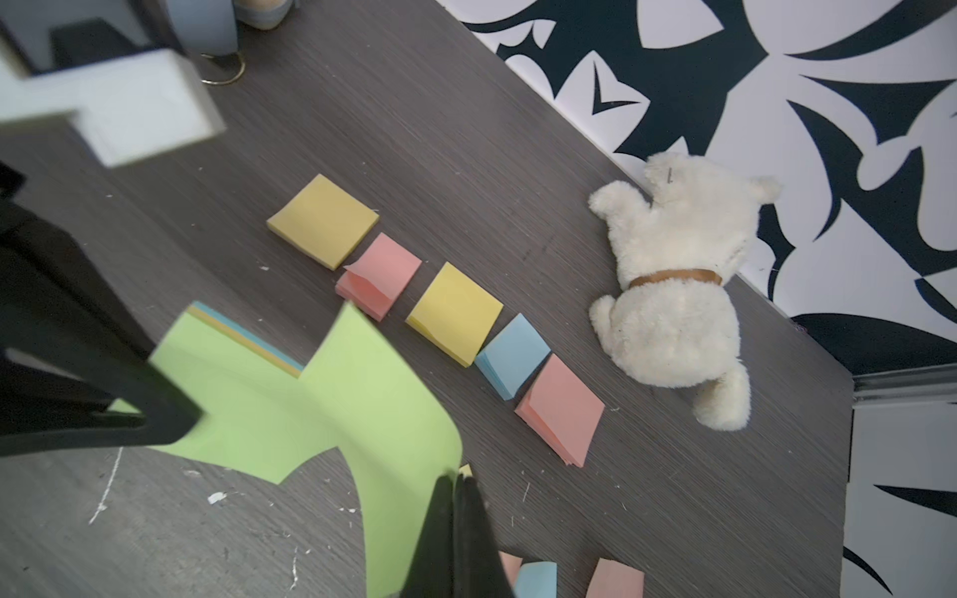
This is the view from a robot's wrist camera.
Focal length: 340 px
approach-axis distance from fingertips to the white plush toy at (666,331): 8.5 inches
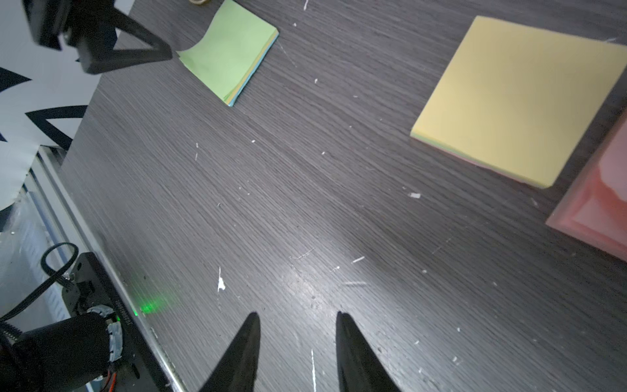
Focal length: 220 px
approach-axis distance from fingertips to the green paper page: 7.6 inches
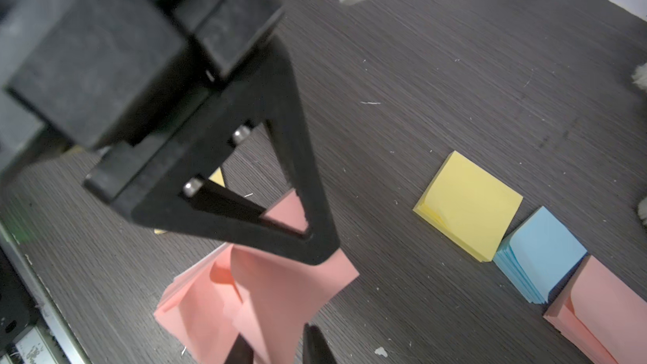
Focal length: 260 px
approach-axis distance from fingertips to the curled pink page at (218,311): 0.5 inches
